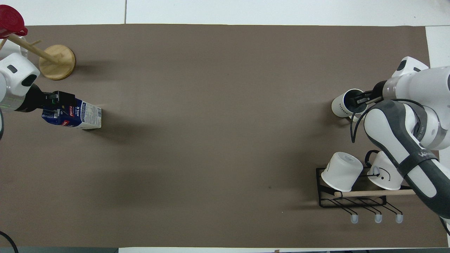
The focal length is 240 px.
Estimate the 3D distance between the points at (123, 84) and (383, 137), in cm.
81.1
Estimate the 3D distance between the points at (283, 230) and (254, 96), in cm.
47.3
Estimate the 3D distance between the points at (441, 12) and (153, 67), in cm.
109.8
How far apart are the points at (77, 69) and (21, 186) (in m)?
0.451
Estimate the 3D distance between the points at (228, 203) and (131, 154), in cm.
37.9
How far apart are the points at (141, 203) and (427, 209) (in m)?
0.978
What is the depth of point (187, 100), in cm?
87.0
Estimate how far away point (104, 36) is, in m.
0.890
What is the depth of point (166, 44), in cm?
88.9
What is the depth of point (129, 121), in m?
0.855
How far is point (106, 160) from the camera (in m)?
0.839
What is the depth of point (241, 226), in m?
0.818
